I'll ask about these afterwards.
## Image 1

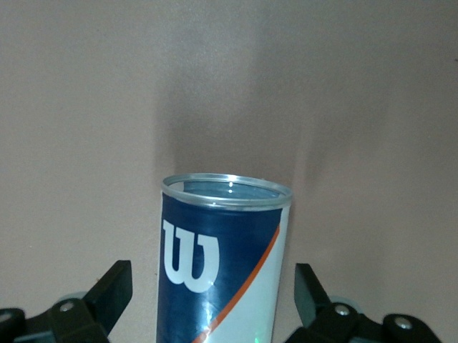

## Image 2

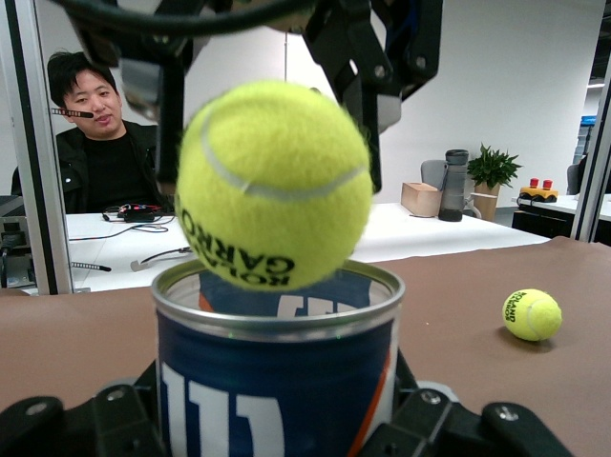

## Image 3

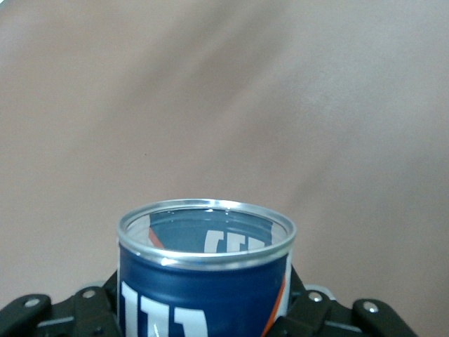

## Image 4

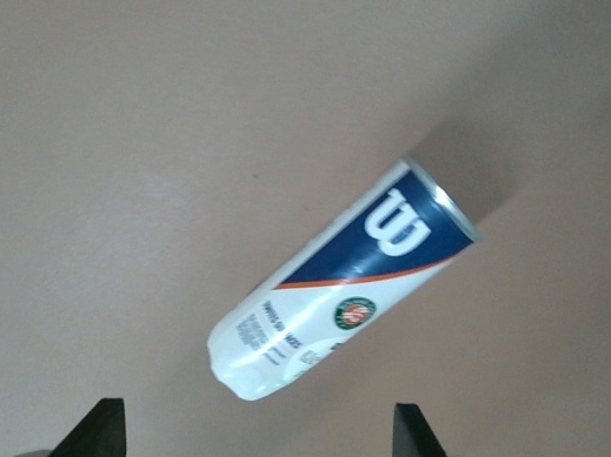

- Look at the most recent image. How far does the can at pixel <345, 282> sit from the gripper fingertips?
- I'd put it at 0.146 metres.
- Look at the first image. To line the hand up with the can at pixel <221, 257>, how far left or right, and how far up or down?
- 0.006 metres to the right and 0.026 metres up to line up with the can at pixel <221, 257>.
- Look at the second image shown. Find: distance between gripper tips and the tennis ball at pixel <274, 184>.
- Around 0.106 metres, I'd say.
